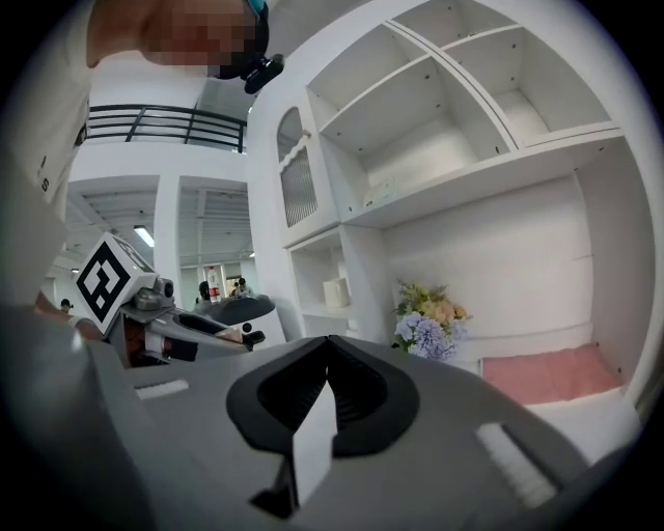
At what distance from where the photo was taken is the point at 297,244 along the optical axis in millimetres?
582

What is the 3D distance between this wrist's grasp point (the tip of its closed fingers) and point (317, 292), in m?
0.575

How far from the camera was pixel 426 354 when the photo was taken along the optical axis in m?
0.277

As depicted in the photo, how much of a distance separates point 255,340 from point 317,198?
2.812ft

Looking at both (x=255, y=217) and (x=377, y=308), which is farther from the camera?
(x=255, y=217)

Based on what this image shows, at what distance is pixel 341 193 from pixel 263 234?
118.9cm

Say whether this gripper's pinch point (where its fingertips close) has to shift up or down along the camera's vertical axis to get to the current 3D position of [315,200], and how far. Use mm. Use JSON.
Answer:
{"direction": "up", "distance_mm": 245}

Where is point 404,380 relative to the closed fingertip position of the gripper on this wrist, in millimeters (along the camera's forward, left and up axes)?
(-52, -38, 3)

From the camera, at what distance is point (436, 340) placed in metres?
0.274

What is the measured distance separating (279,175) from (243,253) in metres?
4.973

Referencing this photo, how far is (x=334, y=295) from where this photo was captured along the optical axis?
53.7 cm

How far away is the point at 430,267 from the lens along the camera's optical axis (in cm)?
49.4

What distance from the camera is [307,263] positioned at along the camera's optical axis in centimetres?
66.5

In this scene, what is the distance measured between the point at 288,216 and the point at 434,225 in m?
0.530

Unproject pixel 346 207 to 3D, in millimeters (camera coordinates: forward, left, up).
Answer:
(440, -43, 159)

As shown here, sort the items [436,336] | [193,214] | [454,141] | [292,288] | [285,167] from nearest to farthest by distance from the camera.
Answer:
[436,336]
[454,141]
[285,167]
[292,288]
[193,214]

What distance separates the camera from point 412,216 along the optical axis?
18.48 inches

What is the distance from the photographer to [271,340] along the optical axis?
89.5cm

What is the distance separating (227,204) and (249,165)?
1076mm

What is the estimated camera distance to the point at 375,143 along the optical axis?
1.722ft

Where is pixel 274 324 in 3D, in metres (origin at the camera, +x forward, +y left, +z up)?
(0.958, 0.373, -0.403)

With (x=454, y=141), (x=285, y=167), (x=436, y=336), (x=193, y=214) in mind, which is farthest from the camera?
(x=193, y=214)

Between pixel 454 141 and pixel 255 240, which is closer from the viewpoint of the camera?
pixel 454 141

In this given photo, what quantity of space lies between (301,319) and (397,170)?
0.697 meters

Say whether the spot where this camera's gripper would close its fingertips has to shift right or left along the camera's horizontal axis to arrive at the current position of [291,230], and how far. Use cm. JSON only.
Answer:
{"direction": "left", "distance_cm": 14.5}

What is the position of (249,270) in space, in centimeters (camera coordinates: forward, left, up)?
(522.4, 291.6, -26.6)

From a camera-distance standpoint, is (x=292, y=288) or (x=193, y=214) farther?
(x=193, y=214)
